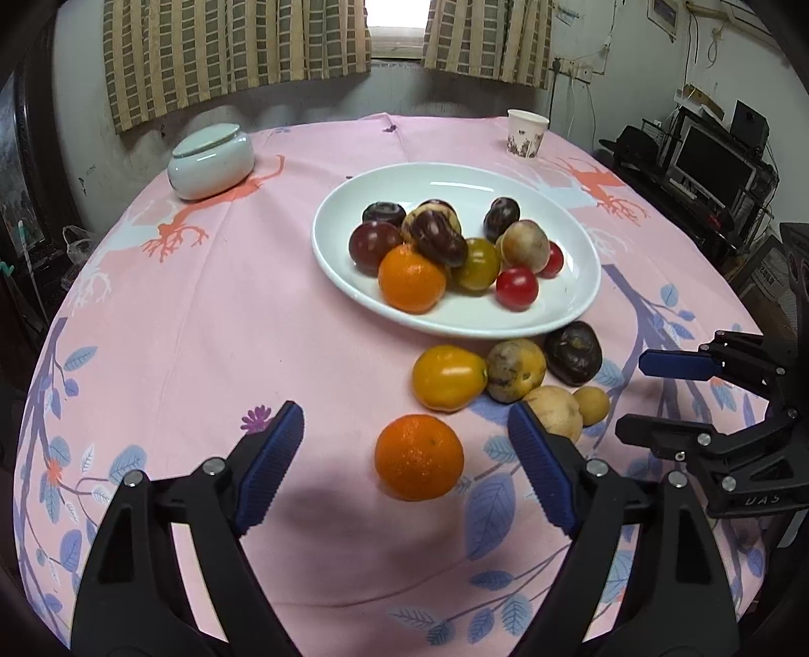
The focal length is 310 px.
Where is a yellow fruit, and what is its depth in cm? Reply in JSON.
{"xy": [448, 375], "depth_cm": 16.3}
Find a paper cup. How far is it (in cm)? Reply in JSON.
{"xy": [526, 126], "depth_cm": 40.2}
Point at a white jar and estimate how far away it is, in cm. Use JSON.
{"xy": [215, 158], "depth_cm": 31.6}
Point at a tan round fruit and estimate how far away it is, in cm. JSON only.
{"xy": [594, 402], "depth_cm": 16.1}
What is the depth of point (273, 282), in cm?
24.1
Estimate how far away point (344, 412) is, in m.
0.18
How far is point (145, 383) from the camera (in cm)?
16.8
